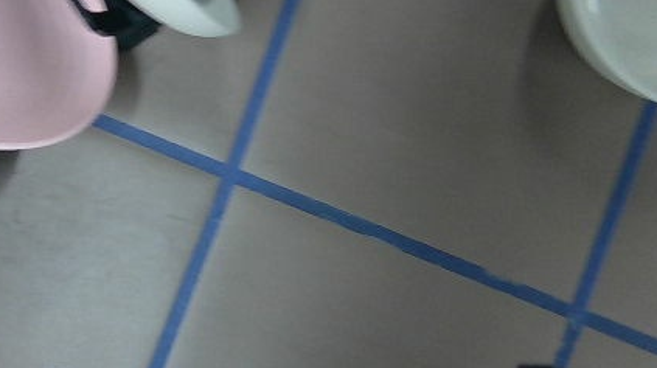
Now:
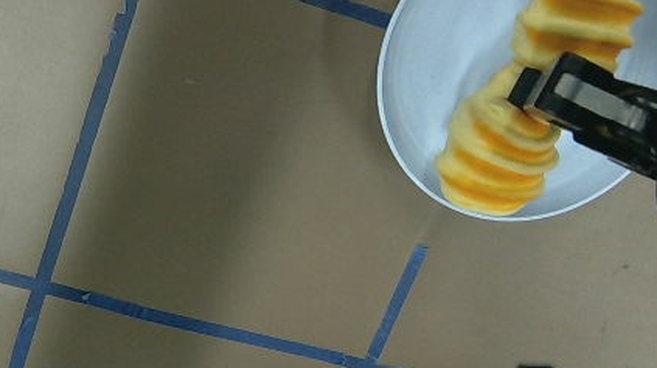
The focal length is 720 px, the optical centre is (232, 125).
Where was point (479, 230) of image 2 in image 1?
out of view
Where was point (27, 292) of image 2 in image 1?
out of view
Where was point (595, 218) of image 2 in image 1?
out of view
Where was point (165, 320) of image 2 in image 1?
out of view
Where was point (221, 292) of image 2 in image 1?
out of view
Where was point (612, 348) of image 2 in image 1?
out of view
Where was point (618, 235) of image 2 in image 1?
out of view
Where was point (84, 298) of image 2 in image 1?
out of view
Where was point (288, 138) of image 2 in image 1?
out of view
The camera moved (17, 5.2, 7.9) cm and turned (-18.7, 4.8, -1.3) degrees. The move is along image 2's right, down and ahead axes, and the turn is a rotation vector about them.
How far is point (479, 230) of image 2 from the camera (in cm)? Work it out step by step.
Match in image 1: out of view, so can't triangulate
Depth by eye ≈ 50.3 cm
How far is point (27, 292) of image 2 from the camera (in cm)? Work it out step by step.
Match in image 1: out of view, so can't triangulate
Depth by eye ≈ 48.4 cm
